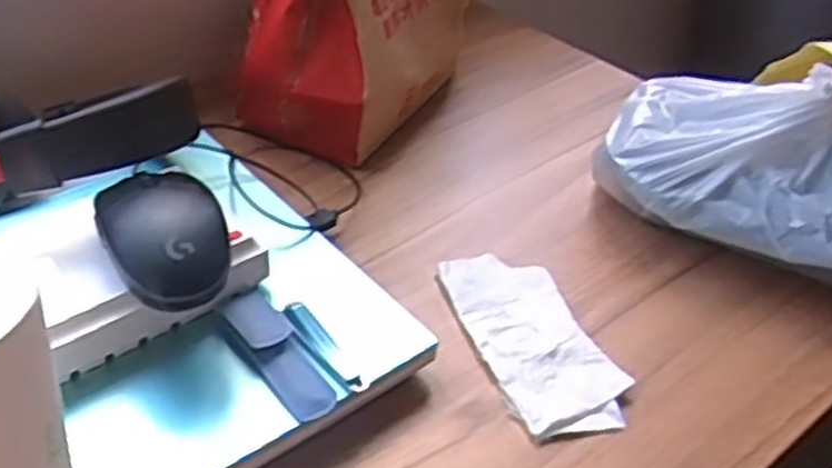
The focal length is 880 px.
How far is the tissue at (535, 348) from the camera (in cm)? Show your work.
Endpoints: (466, 259), (600, 433)
Physical span ~ 12.5 cm
Span in pixels = sqrt((600 - 466)**2 + (433 - 259)**2) = 220 px
Depth = focal length * physical span / span in pixels = 880 * 12.5 / 220 = 50.0 cm
